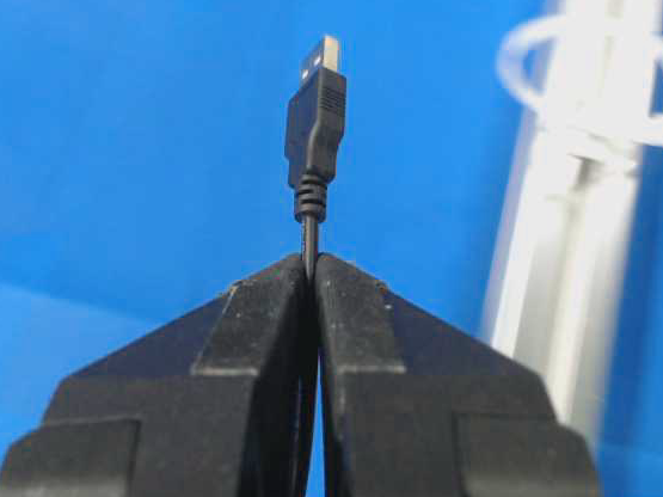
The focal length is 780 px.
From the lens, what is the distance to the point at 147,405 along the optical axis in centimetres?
7.4

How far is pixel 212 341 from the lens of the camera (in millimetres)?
97

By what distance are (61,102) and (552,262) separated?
17.3cm

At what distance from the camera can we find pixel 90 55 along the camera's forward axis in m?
0.28

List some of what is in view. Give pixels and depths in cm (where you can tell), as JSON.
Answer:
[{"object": "dark plug", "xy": [314, 116], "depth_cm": 16.3}, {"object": "wire", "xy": [309, 231]}]

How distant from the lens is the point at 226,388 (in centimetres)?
7.7

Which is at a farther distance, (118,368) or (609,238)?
(609,238)

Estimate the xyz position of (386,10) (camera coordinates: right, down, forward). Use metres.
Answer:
(0.020, -0.088, 0.287)

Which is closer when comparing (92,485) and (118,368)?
(92,485)

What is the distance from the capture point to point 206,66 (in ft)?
0.90

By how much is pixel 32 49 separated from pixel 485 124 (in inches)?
6.42

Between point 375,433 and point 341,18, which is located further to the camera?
point 341,18

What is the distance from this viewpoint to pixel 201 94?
0.890 ft

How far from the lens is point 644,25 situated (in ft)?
0.83

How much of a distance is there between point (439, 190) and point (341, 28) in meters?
0.07

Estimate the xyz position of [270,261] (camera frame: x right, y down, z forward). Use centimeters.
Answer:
(-2.0, 0.4, 25.0)

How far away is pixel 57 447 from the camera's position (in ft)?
0.22

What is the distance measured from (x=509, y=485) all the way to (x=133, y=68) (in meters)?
0.24
